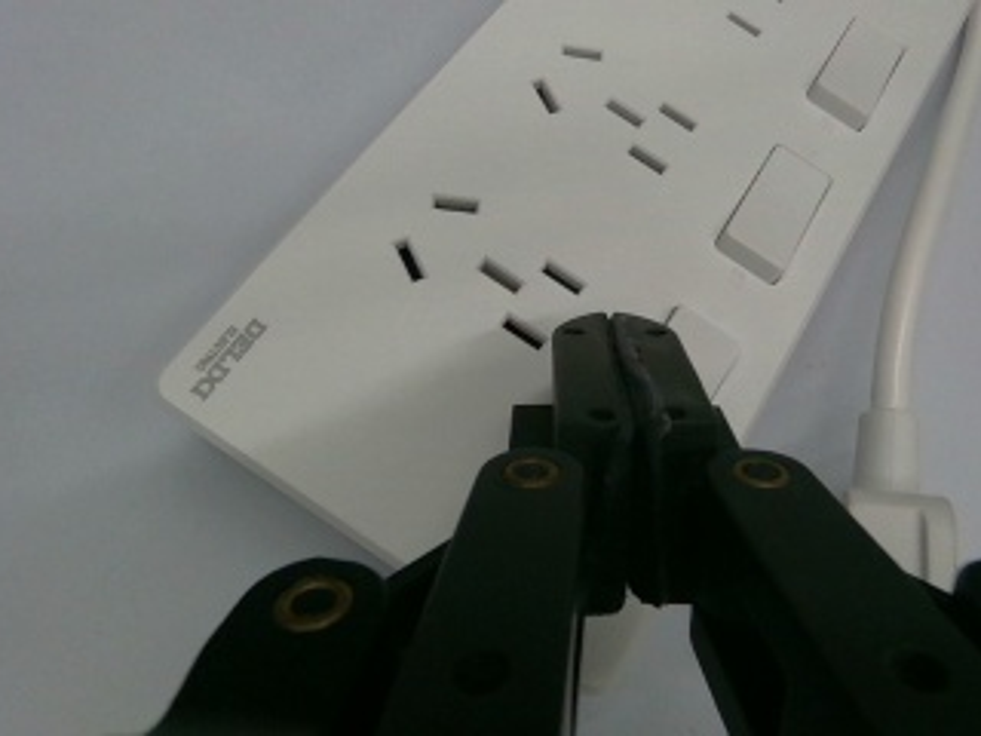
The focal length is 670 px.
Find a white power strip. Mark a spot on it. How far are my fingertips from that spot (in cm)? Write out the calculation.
Where the fingertips would meet: at (624, 406), depth ~ 11.2 cm
White power strip: at (633, 161), depth ~ 12.9 cm
Forward = object depth - fingertip depth = 12.9 - 11.2 = 1.7 cm
Right of the fingertips ~ 0.3 cm
Down from the fingertips ~ -4.7 cm
Straight-line distance = sqrt(forward**2 + right**2 + down**2) = sqrt(1.7**2 + 0.3**2 + (-4.7)**2) = 5.0 cm
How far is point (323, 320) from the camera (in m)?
0.110
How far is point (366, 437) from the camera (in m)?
0.105
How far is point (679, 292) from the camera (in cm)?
12.2
